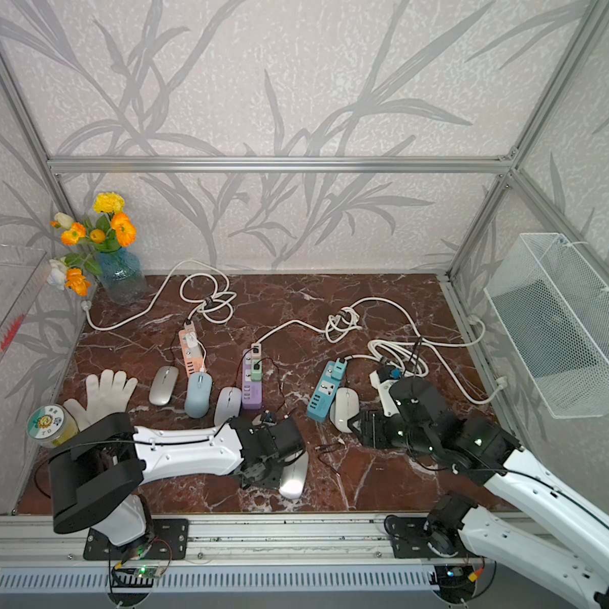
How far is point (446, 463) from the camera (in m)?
0.533
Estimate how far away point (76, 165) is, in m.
0.954
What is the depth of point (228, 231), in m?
1.158
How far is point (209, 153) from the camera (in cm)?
95.9
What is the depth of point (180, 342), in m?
1.035
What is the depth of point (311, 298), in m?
1.165
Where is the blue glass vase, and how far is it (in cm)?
(122, 277), 107.6 cm
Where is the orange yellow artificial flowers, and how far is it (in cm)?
(111, 229), 80.8 cm
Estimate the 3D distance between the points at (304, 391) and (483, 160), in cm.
75.3
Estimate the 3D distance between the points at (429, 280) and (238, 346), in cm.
66.5
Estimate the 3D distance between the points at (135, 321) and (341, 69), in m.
0.843
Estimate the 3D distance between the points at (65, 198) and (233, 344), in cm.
61.1
